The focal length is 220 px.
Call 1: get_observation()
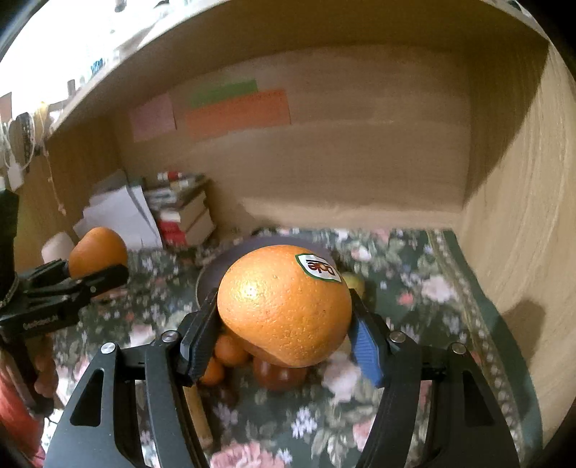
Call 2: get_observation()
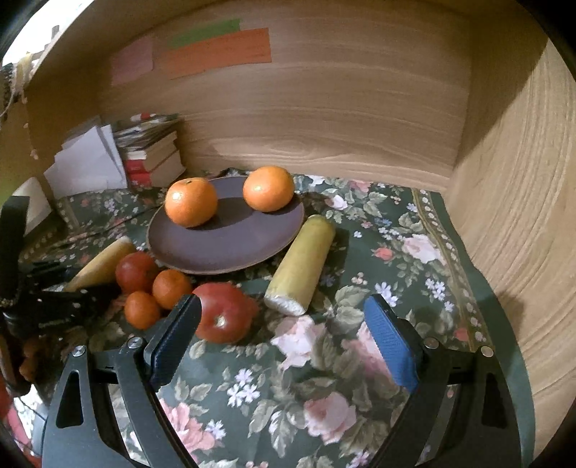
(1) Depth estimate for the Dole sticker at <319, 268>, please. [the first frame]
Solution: approximately 8.6cm
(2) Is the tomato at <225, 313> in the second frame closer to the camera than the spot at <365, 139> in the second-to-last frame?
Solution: yes
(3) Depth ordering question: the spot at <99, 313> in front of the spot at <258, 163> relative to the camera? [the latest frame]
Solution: yes
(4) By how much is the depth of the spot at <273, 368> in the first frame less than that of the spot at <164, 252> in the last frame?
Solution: 5.6cm
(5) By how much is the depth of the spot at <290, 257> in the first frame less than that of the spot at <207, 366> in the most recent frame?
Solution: 5.1cm
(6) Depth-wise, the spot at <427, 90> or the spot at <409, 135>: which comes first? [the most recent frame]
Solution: the spot at <427, 90>
